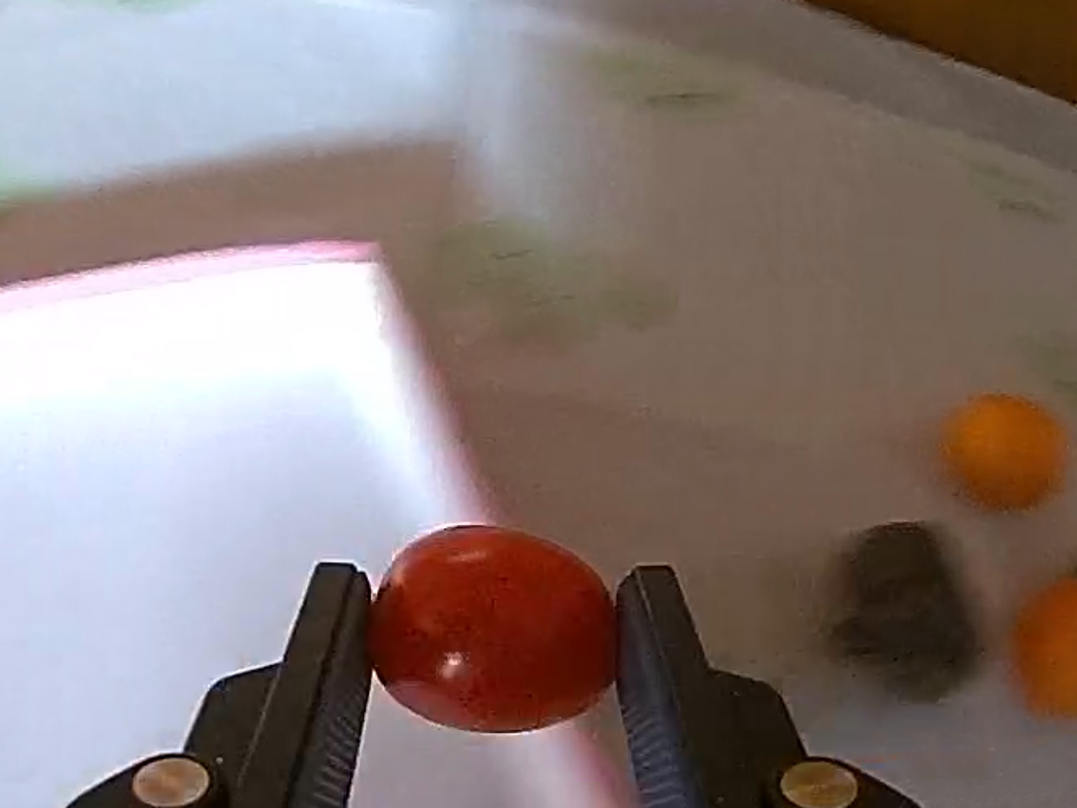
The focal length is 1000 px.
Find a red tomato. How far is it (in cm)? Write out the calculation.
Pixel: (492, 629)
Edges: (492, 527), (492, 732)
Apparent span = 732 − 527 = 205 px
Physical span ≈ 2.4 cm
Distance = focal length × physical span ÷ apparent span = 1000 × 2.4 ÷ 205 = 11.7 cm
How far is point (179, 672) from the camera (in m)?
0.192
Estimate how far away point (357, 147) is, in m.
0.304
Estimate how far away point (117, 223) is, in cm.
26.3
